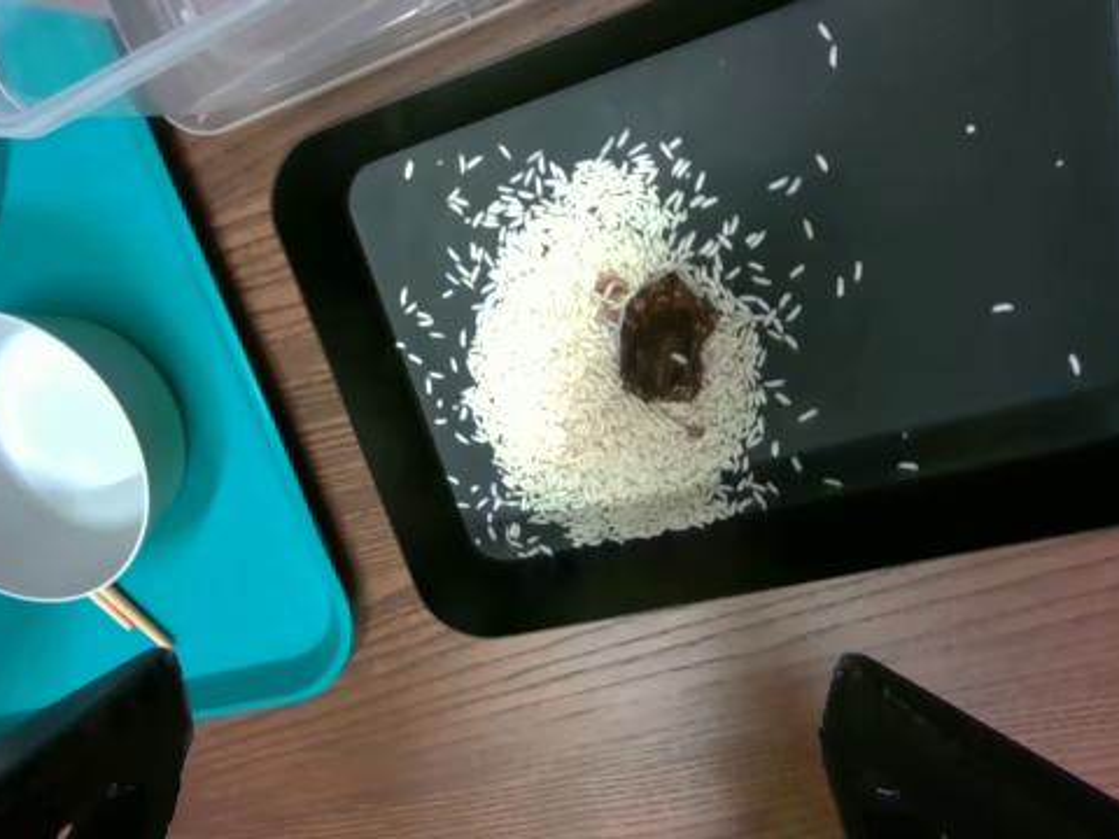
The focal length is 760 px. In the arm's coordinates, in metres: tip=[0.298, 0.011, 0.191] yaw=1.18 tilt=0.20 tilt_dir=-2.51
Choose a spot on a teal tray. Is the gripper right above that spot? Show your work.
Teal tray: at (80, 248)
Where the gripper would land: (594, 348)
Offset right in the picture ≈ -0.210 m
Offset up in the picture ≈ 0.030 m
Picture right, in the arm's axes = (cos(yaw), sin(yaw)) = (cos(1.18), sin(1.18)) = (0.381, 0.925)
Picture up, in the arm's axes = (-sin(yaw), cos(yaw)) = (-0.925, 0.381)
Move = offset right * picture right + offset up * picture up = -0.210 * (0.381, 0.925) + 0.030 * (-0.925, 0.381) = (-0.108, -0.183) m
New position = tip + move = (0.298, 0.011) + (-0.108, -0.183) = (0.190, -0.172) m
Length of the move = sqrt((-0.108)^2 + (-0.183)^2) = 0.212 m
Lined up (within 0.02 m)? 0.212 >= 0.02, so no
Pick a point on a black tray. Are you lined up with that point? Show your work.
Black tray: at (1054, 453)
Where the gripper would land: (594, 348)
Offset right in the picture ≈ 0.159 m
Offset up in the picture ≈ -0.031 m
Picture right, in the arm's axes = (cos(yaw), sin(yaw)) = (cos(1.18), sin(1.18)) = (0.381, 0.925)
Picture up, in the arm's axes = (-sin(yaw), cos(yaw)) = (-0.925, 0.381)
Move = offset right * picture right + offset up * picture up = 0.159 * (0.381, 0.925) + (-0.031) * (-0.925, 0.381) = (0.089, 0.135) m
New position = tip + move = (0.298, 0.011) + (0.089, 0.135) = (0.387, 0.146) m
Length of the move = sqrt(0.089^2 + 0.135^2) = 0.162 m
Lined up (within 0.02 m)? 0.162 >= 0.02, so no
